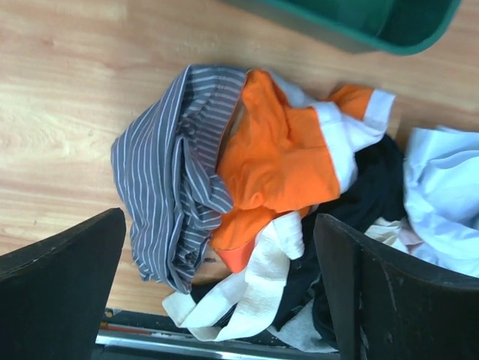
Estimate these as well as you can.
Along the approach axis only, how far from the fingertips to the underwear at pixel (276, 166)? In inches, please. Just the number.
3.5
Relative to the gripper, how far over to the left or right is the underwear at pixel (276, 166)? In inches, please.
1.6 right
